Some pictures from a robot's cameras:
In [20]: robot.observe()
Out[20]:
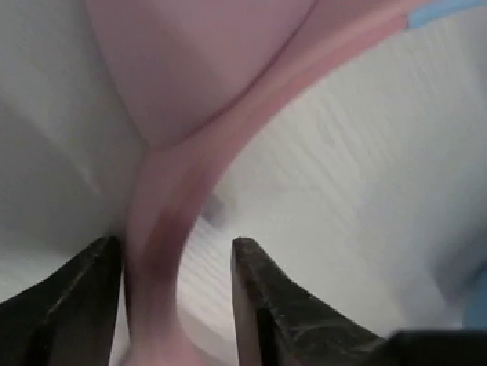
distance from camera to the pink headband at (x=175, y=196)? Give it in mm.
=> 117
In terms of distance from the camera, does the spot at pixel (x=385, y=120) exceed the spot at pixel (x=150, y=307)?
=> Yes
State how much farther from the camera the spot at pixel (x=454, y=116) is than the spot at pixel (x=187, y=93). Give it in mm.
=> 56
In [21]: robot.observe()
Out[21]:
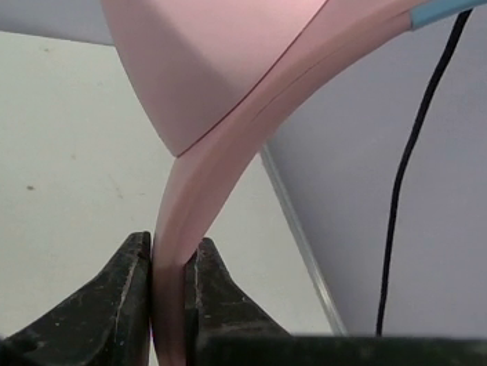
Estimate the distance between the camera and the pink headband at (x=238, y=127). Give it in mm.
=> 107
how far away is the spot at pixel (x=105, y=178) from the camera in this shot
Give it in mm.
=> 650
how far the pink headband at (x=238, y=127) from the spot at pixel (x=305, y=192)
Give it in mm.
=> 787
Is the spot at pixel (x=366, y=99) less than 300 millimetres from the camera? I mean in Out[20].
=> Yes
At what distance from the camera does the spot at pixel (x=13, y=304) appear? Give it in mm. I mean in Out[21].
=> 510
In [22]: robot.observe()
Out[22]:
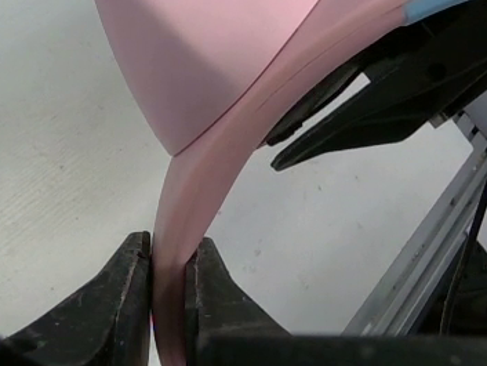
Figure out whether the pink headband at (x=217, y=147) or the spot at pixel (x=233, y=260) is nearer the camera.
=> pink headband at (x=217, y=147)
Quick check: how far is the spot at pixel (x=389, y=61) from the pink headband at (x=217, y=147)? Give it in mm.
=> 173
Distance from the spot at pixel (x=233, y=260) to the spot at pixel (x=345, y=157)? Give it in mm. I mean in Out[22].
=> 177
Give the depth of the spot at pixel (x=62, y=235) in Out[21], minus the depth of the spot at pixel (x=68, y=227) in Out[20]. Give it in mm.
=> 439
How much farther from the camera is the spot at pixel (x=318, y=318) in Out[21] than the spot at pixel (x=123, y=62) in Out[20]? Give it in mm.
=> 669
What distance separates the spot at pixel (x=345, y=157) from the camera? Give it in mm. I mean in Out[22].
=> 559
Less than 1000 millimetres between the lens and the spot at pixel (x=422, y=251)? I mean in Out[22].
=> Yes
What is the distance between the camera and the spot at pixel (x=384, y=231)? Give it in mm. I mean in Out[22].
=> 557
